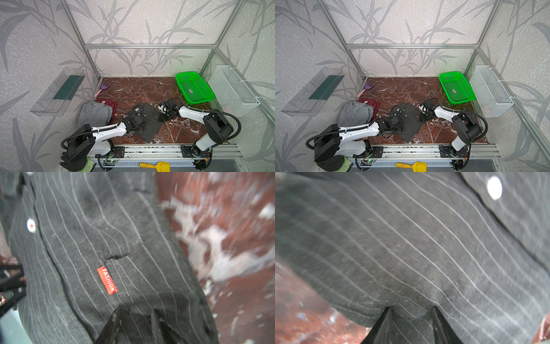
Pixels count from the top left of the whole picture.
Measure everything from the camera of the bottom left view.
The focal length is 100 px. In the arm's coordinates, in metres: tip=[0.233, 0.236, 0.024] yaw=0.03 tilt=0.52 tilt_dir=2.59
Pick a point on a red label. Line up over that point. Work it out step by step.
Red label: pixel (107, 280)
Going straight down, the gripper lands at: (133, 312)
Gap right in the picture ≈ -0.028 m
Gap up in the picture ≈ 0.028 m
Picture right, in the arm's axes = (cos(yaw), sin(yaw)) = (cos(0.03), sin(0.03)) = (1.000, 0.030)
Picture up, in the arm's axes = (-sin(yaw), cos(yaw)) = (-0.030, 1.000)
Move = gap right · picture right + gap up · picture up = -0.028 · (1.000, 0.030) + 0.028 · (-0.030, 1.000) = (-0.029, 0.027) m
Goal = tip + move = (0.233, 0.236) + (-0.029, 0.027) = (0.204, 0.263) m
Length of the move = √((-0.029)² + 0.027²) = 0.040 m
Lined up before the move (within 0.02 m)? 0.040 ≥ 0.02, so no
